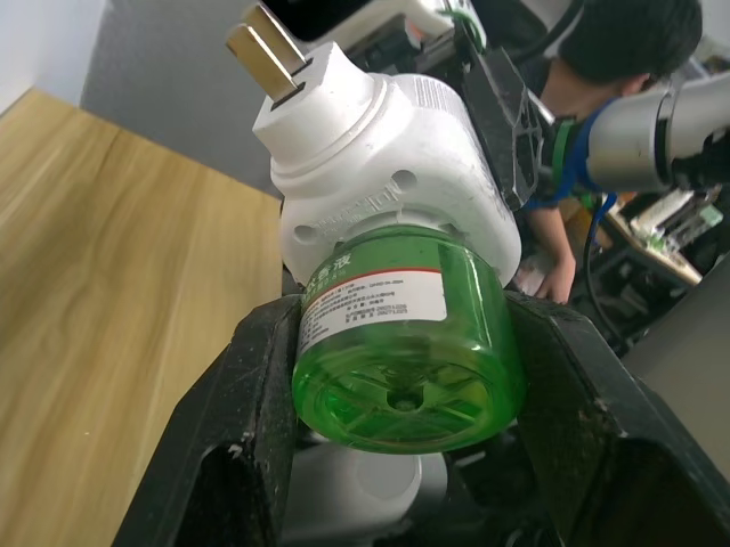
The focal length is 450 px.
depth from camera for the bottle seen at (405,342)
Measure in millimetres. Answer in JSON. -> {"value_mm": 70}
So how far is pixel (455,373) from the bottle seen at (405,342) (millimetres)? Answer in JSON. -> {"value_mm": 11}
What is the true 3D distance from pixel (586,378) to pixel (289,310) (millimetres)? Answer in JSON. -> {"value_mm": 49}
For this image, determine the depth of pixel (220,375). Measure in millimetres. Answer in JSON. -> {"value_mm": 66}
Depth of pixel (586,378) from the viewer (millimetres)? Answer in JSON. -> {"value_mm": 62}
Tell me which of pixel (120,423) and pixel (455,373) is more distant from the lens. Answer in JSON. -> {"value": "pixel (120,423)"}
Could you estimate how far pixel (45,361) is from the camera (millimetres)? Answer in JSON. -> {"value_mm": 295}
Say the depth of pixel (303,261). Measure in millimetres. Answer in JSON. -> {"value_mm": 108}
